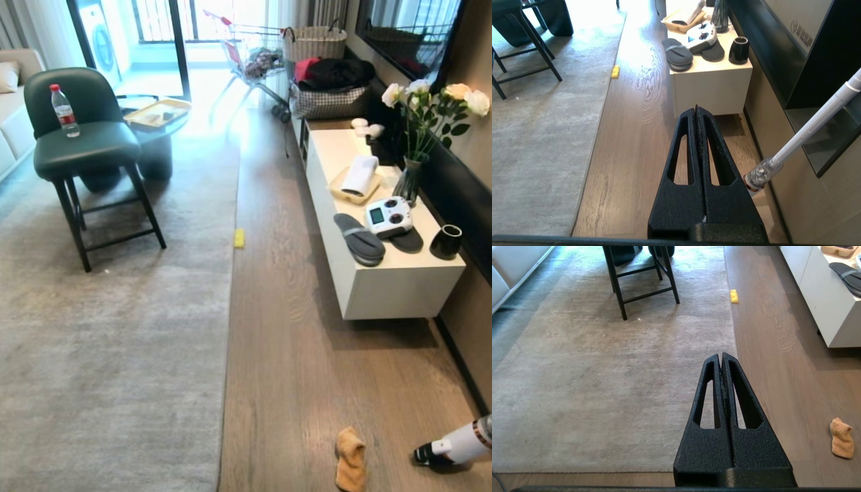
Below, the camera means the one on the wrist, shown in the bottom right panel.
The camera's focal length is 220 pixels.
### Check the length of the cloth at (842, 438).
0.169 meters

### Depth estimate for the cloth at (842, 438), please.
0.944 meters

